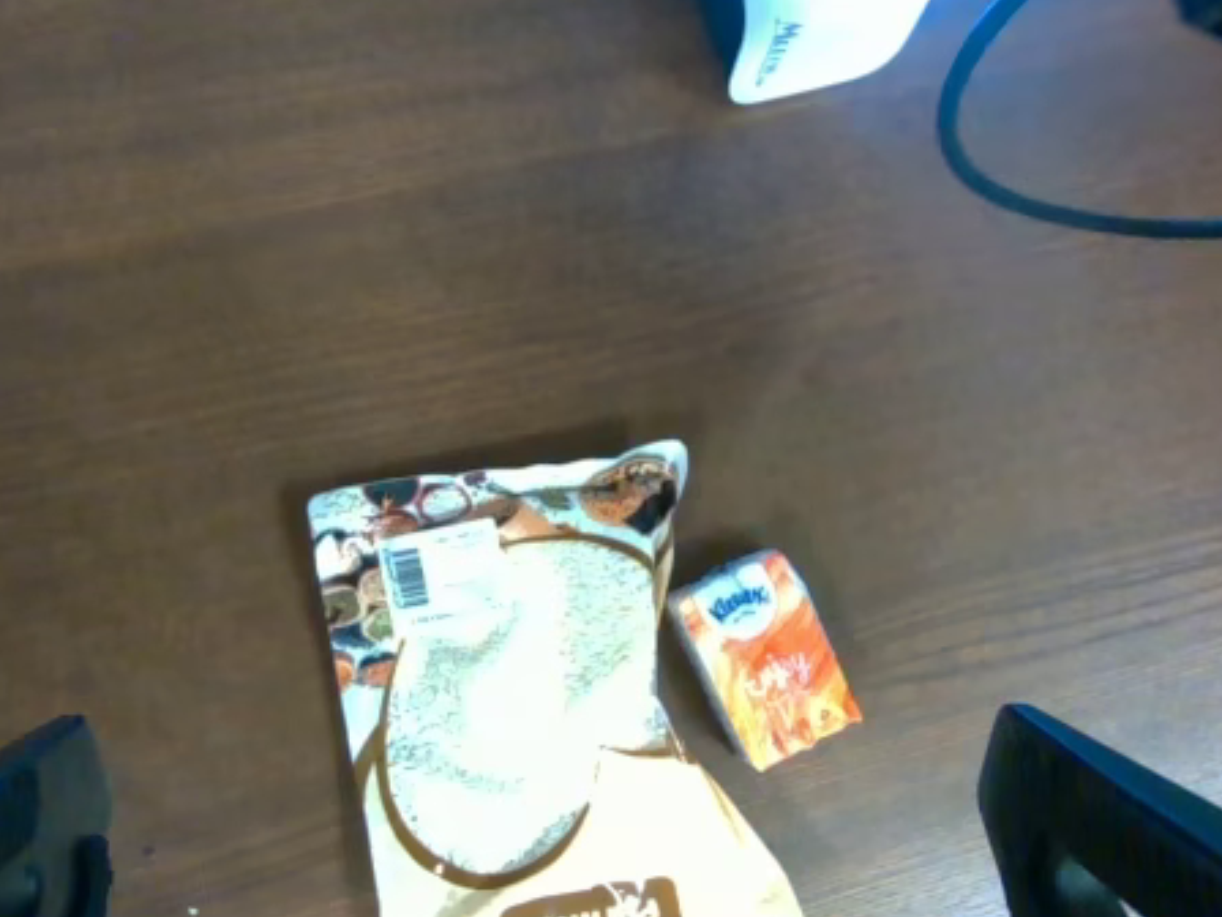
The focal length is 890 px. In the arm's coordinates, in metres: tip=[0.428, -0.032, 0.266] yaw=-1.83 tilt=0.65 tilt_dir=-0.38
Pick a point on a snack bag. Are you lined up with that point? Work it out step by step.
Snack bag: at (497, 719)
Spot straight below the gripper: (487, 657)
Error right in the picture ≈ 0.005 m
Error up in the picture ≈ -0.023 m
Picture right, in the arm's axes = (cos(yaw), sin(yaw)) = (cos(-1.83), sin(-1.83)) = (-0.256, -0.967)
Picture up, in the arm's axes = (-sin(yaw), cos(yaw)) = (0.967, -0.256)
Move = error right × picture right + error up × picture up = 0.005 × (-0.256, -0.967) + (-0.023) × (0.967, -0.256) = (-0.024, 0.001) m
New position = tip + move = (0.428, -0.032) + (-0.024, 0.001) = (0.404, -0.031) m
Length of the move = √((-0.024)² + 0.001²) = 0.024 m
Lined up (within 0.02 m)? 0.024 ≥ 0.02, so no
